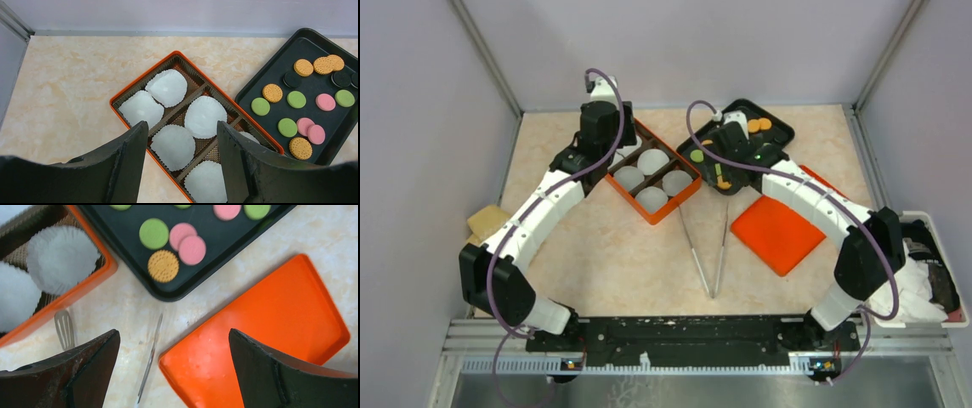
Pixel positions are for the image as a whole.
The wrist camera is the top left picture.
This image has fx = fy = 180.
Q1. With the gripper opened to 0.8 inches, will the cookies at (296, 99) fit between the fingers? Return a boolean.
A1. False

Q2. the depth at the orange box at (144, 76)? In inches, please.
A2. 16.0

Q3. need distance the black tray at (274, 63) to the orange box at (144, 76)
In inches, please.
A3. 13.8

